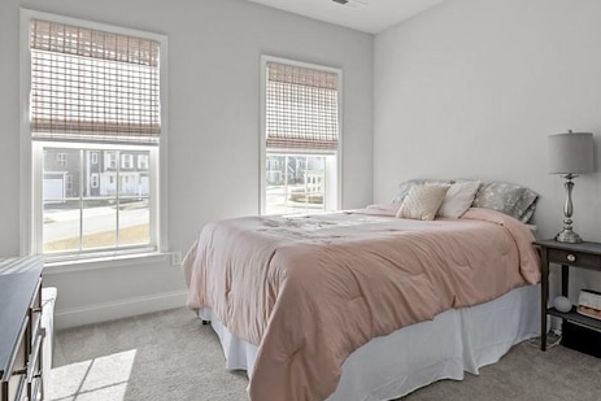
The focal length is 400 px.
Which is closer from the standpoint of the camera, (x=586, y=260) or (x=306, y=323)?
(x=306, y=323)

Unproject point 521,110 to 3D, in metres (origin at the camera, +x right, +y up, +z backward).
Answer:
(1.78, 0.72, -3.10)

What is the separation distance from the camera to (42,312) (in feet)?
6.43

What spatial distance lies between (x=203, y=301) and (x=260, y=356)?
1.39 metres

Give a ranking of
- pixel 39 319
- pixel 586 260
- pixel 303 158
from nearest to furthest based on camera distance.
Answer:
pixel 39 319, pixel 586 260, pixel 303 158

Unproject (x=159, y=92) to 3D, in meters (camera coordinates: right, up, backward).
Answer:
(-1.20, 0.93, -3.51)

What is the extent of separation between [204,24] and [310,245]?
8.73 ft

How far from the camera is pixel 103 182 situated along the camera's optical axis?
11.3ft

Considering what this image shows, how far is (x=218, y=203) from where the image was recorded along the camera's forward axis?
3.81 meters

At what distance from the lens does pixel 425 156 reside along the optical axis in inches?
159

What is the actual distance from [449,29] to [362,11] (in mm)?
901

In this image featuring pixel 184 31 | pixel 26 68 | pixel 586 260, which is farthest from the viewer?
pixel 184 31

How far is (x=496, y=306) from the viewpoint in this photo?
8.33ft

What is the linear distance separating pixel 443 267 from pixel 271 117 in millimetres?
2473

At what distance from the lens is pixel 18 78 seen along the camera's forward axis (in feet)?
9.92

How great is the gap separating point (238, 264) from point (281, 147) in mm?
2066

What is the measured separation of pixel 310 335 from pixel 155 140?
2454 mm

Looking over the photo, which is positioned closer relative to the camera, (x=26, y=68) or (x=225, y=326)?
(x=225, y=326)

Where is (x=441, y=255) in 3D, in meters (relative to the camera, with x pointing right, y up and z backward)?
(0.82, -0.31, -2.27)

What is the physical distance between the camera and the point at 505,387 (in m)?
2.15

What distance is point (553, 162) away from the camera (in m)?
2.57

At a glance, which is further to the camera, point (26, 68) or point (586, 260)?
point (26, 68)

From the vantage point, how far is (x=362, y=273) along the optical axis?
1.94 meters
